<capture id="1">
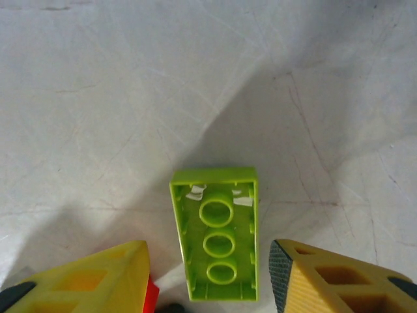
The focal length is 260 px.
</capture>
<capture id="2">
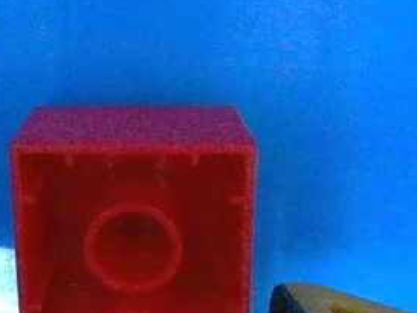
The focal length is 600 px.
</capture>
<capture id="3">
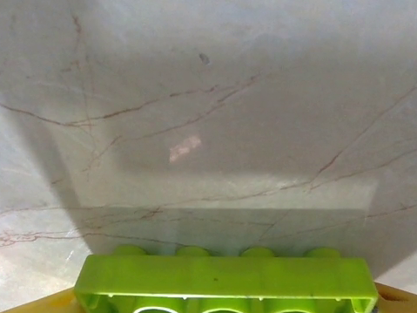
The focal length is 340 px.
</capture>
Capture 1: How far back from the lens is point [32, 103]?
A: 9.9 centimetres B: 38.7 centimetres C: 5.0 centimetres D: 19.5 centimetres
A
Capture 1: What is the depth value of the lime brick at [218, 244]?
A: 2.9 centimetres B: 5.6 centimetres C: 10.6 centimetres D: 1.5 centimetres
C
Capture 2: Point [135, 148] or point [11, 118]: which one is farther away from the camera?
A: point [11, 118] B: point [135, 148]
A
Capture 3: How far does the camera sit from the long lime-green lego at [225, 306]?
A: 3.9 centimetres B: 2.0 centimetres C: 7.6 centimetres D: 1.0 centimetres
C
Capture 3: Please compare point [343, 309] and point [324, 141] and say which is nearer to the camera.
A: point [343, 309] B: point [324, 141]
B
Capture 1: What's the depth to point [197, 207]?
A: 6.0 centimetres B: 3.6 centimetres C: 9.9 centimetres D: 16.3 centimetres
C
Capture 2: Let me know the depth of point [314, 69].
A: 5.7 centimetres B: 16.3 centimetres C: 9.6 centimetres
C
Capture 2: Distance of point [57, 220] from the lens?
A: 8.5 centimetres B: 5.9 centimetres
A
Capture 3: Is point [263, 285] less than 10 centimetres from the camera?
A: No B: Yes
B
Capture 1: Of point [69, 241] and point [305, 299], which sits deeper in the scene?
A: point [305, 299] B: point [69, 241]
B
